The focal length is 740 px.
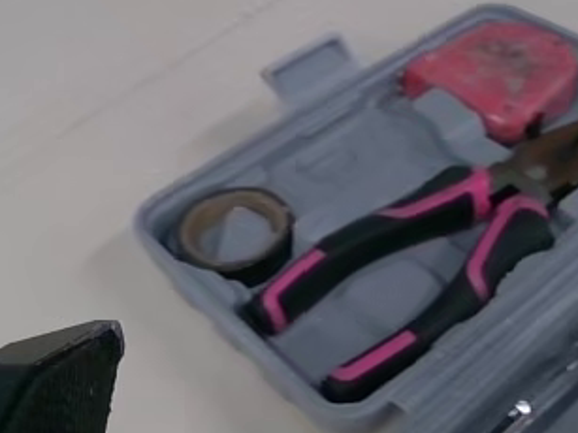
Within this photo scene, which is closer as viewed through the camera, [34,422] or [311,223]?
[34,422]

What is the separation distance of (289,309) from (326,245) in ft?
0.089

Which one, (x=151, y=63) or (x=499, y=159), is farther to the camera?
(x=151, y=63)

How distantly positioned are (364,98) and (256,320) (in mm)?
116

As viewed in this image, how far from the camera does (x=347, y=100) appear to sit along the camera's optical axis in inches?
12.10

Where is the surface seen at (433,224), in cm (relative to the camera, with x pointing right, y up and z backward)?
(5.0, -0.3, -25.8)

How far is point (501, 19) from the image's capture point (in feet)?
1.091

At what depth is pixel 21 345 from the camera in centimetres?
8.4

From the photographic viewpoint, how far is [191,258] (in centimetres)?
26.1

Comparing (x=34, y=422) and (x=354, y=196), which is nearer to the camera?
(x=34, y=422)

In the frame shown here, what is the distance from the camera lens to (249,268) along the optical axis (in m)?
0.256

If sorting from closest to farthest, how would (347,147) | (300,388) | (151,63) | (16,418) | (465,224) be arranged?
(16,418) < (300,388) < (465,224) < (347,147) < (151,63)

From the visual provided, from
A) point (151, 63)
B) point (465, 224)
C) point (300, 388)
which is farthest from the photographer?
point (151, 63)

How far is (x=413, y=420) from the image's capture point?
0.657ft

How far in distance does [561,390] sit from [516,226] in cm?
6.0

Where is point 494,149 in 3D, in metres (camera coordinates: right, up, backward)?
(0.078, 0.025, -0.284)

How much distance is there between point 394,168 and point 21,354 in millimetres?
221

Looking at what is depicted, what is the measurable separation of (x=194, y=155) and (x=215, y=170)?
3.3 centimetres

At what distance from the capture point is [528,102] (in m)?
0.291

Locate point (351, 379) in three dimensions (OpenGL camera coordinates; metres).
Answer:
(0.018, -0.048, -0.215)

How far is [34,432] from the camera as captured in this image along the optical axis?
0.071 m

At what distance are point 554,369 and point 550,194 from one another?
0.238 feet

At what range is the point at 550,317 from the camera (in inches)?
8.64
